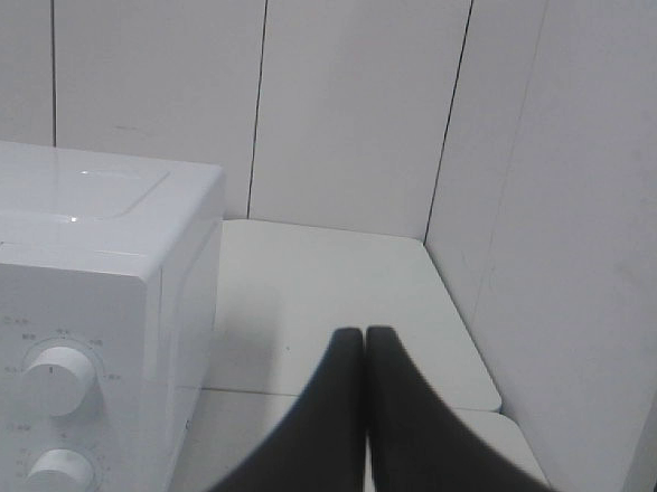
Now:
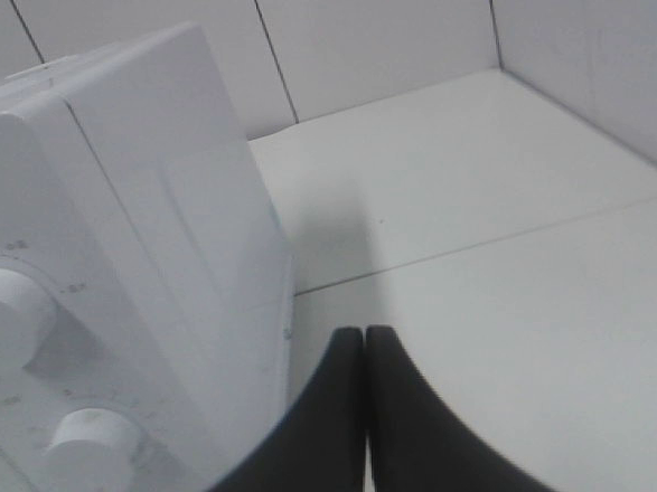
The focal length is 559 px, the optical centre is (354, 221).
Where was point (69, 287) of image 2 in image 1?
[107, 374]
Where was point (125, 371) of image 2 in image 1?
[109, 435]
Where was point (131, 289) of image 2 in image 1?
[140, 386]
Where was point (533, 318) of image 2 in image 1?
hidden
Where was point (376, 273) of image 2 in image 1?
[268, 394]
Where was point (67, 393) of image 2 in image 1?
[63, 436]
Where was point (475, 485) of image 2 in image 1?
on the gripper
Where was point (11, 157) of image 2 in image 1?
[121, 296]
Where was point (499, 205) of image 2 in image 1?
hidden
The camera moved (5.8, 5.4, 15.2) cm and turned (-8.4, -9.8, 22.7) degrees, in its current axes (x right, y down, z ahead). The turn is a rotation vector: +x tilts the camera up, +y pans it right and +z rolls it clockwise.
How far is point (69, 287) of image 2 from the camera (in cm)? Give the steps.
Match in image 1: (107, 374)
Lens distortion: small
Corrected for the turn = (107, 374) rotated by (8.4, 9.8, -22.7) degrees = (274, 343)
Disparity in x = 274 - 69 = 205 px
Pixels from centre = 274 - 354 = -80 px
Depth = (focal length * move right - pixels from centre * move ahead) / disparity = (559 * 5.8 - (-80) * 15.2) / 205 = (3242.2 - (-1216)) / 205 = 4458.2 / 205 = 21.7 cm
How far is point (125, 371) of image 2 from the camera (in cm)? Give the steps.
Match in image 1: (109, 435)
Lens distortion: small
Corrected for the turn = (109, 435) rotated by (8.4, 9.8, -22.7) degrees = (298, 392)
Disparity in x = 298 - 125 = 173 px
Pixels from centre = 298 - 354 = -56 px
Depth = (focal length * move right - pixels from centre * move ahead) / disparity = (559 * 5.8 - (-56) * 15.2) / 173 = (3242.2 - (-851.2)) / 173 = 4093.4 / 173 = 23.7 cm
